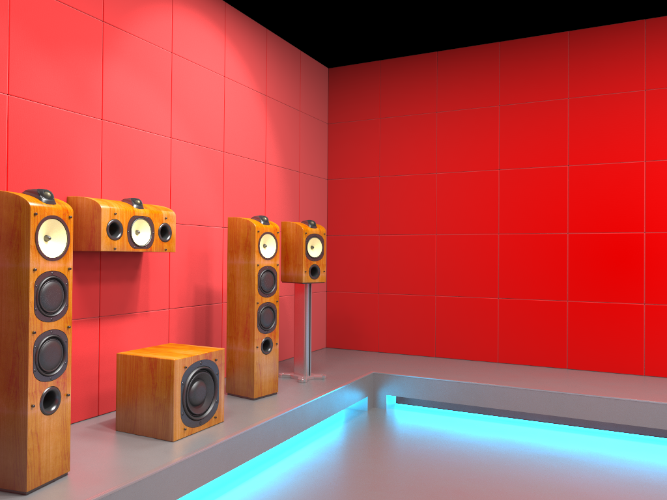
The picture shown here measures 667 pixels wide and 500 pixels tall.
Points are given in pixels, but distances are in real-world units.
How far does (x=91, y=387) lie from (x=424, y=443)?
183cm

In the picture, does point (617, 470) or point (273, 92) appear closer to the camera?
point (617, 470)

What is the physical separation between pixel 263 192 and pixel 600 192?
96.1 inches

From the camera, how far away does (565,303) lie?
14.0ft

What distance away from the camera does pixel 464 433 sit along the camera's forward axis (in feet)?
11.5

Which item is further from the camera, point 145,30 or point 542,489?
point 145,30

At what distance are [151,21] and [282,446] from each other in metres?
2.49

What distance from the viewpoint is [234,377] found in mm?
3347

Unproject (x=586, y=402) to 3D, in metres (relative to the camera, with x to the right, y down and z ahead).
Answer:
(1.52, 0.91, 3.46)

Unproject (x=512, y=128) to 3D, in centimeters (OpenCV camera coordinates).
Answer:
(138, -94, 445)

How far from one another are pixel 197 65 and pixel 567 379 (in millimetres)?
3165

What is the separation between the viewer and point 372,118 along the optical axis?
4974mm

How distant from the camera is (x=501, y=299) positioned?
4466mm

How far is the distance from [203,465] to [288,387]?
1.18 metres

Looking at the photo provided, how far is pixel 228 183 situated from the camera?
387cm

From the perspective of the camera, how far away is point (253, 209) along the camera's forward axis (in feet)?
13.6

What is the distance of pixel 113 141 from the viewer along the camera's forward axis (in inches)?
118

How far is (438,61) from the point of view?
186 inches

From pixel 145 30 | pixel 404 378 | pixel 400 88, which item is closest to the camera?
pixel 145 30

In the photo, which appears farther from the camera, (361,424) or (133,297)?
(361,424)

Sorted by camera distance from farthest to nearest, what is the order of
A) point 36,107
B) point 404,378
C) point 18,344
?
point 404,378, point 36,107, point 18,344

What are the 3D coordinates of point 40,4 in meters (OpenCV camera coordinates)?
(-1.33, -1.11, 2.61)

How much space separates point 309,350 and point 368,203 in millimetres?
1632
